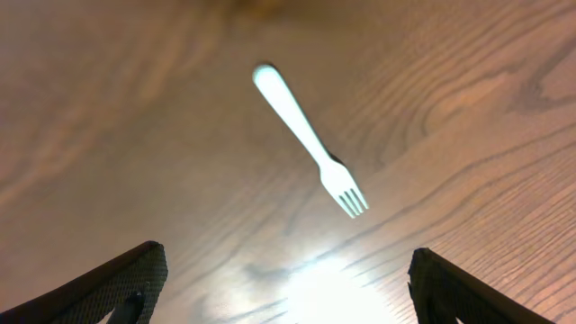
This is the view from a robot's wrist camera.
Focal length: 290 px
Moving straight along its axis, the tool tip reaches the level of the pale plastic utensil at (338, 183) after 6.7 in.
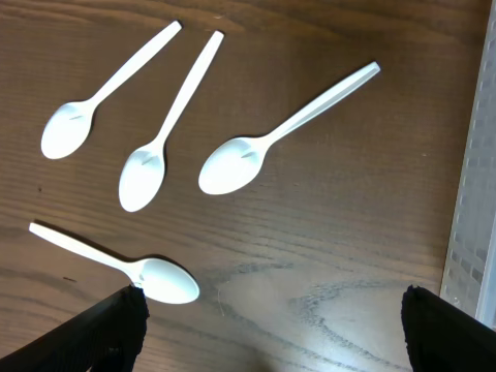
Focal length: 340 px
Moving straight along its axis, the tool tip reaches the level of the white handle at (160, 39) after 9.0 in.
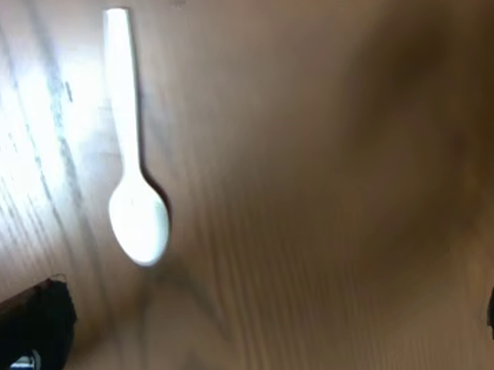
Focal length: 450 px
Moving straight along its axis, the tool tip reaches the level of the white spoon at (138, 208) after 7.0 in.
